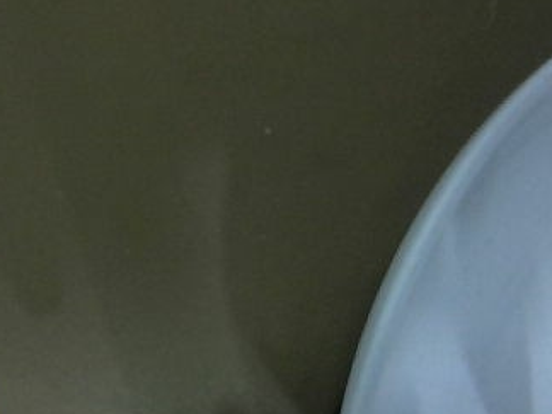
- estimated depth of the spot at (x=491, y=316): 16.1 centimetres
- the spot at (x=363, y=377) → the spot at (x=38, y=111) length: 8.2 centimetres
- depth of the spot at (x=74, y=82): 15.8 centimetres
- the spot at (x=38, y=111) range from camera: 15.7 centimetres
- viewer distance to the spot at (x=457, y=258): 15.1 centimetres
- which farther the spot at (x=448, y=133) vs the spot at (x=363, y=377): The spot at (x=448, y=133)
